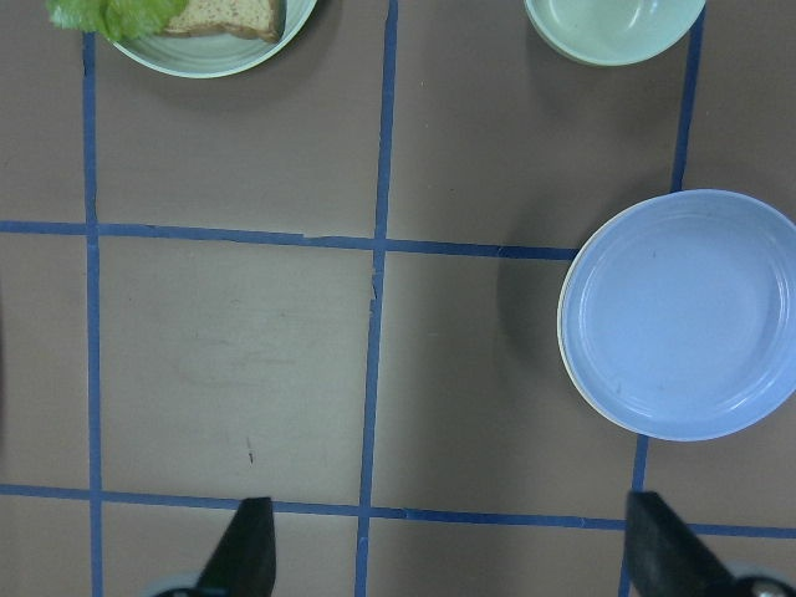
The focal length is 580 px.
sideways move to the blue plate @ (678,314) - Right by 0.22 m
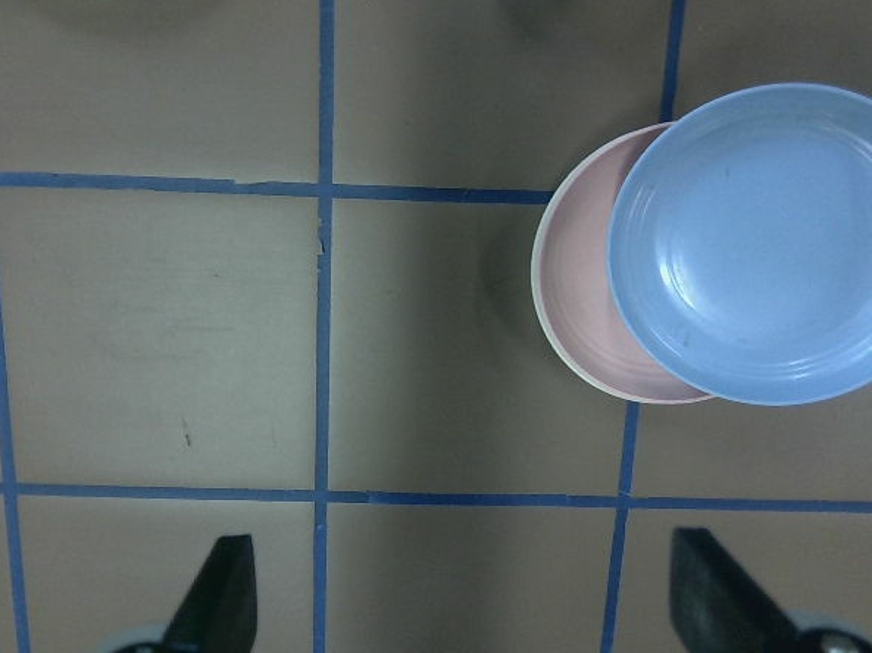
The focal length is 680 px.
sideways move to the blue plate @ (740,241) - Right by 0.23 m
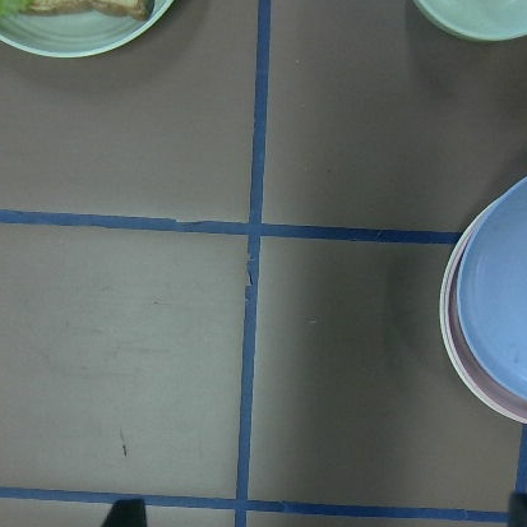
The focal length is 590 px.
sideways move to the cream plate @ (83,33) - Left by 0.16 m
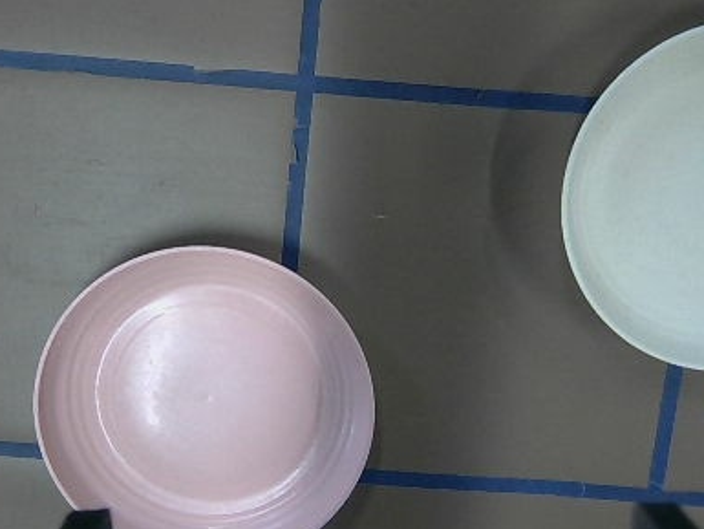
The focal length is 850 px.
sideways move to the pink plate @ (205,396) - Left by 0.07 m
